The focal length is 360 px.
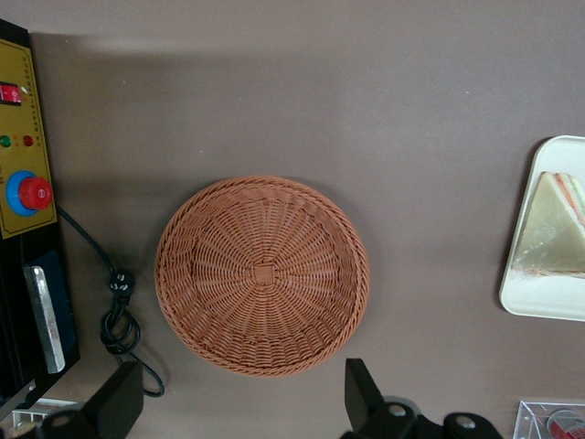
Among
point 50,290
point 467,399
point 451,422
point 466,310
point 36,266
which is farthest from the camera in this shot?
point 467,399

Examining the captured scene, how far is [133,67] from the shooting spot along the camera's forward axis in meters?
0.48

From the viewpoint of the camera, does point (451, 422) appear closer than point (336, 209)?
Yes

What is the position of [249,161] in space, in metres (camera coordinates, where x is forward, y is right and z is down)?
(0.502, -0.064, -0.088)

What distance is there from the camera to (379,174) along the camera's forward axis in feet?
1.64

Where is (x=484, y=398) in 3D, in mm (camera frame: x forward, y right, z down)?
(579, 312, 286)

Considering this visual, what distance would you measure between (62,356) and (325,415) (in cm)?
41.2

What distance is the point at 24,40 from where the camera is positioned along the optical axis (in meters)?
0.46

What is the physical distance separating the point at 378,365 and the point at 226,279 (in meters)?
0.28

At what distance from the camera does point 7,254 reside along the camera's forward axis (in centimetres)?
42.3

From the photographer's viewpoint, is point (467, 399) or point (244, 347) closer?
point (244, 347)

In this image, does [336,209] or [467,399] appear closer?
[336,209]

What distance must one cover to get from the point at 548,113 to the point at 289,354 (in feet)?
1.62

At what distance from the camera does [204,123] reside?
49.3 centimetres

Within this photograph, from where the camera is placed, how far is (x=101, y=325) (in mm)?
567

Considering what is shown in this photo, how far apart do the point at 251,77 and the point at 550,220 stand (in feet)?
1.53

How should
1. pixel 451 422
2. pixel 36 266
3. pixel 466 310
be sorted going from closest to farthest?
pixel 451 422 → pixel 36 266 → pixel 466 310

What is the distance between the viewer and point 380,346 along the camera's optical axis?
56.3cm

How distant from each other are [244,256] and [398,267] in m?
0.23

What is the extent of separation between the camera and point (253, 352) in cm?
53.8

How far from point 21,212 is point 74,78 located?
0.20 meters

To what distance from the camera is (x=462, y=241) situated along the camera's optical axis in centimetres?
52.0

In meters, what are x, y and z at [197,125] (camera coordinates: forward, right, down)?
(0.494, -0.135, -0.137)
